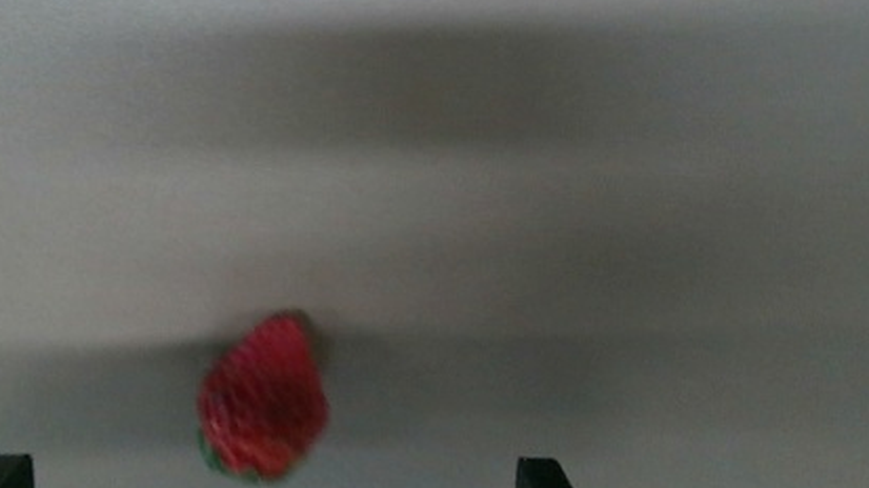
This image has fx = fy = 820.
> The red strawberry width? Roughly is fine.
roughly 30 millimetres
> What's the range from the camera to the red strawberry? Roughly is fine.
roughly 190 millimetres
